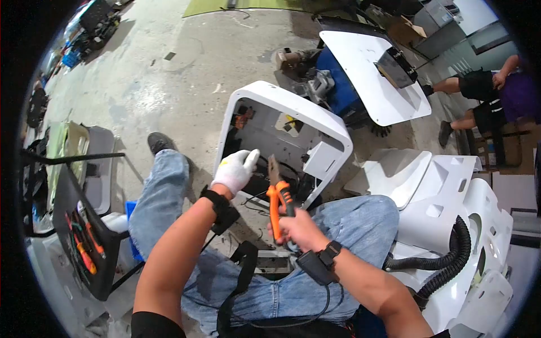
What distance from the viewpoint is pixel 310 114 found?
43.3 cm

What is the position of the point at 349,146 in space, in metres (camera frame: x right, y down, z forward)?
(0.177, -0.084, 0.439)

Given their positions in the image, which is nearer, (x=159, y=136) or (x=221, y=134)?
(x=221, y=134)

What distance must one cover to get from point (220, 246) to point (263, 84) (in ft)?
2.231

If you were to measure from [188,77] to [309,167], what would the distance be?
755 mm

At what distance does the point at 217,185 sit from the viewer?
0.326 m

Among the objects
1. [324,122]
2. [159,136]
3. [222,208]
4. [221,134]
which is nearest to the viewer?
[222,208]

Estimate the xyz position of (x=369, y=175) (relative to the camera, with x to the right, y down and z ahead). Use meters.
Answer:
(0.377, -0.011, 0.692)

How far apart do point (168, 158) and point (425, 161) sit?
101.4 centimetres

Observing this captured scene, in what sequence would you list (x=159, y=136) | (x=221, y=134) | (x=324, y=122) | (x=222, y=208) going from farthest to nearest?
1. (x=159, y=136)
2. (x=221, y=134)
3. (x=324, y=122)
4. (x=222, y=208)

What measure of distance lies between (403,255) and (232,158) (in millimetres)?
636

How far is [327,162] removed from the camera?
1.651ft

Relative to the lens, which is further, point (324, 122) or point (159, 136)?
point (159, 136)

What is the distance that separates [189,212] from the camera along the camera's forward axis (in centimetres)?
26.8

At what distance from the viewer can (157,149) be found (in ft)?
1.917

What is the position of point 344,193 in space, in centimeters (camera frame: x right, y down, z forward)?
(30.1, 7.6, 81.8)

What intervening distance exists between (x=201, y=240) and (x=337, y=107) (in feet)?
1.951

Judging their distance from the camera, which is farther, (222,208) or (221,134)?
(221,134)

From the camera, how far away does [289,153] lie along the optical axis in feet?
2.206

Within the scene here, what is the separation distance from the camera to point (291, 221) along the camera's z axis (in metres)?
0.320

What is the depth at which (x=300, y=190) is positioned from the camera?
0.684 meters

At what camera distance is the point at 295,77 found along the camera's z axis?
0.608 m

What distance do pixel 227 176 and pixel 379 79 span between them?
493 millimetres
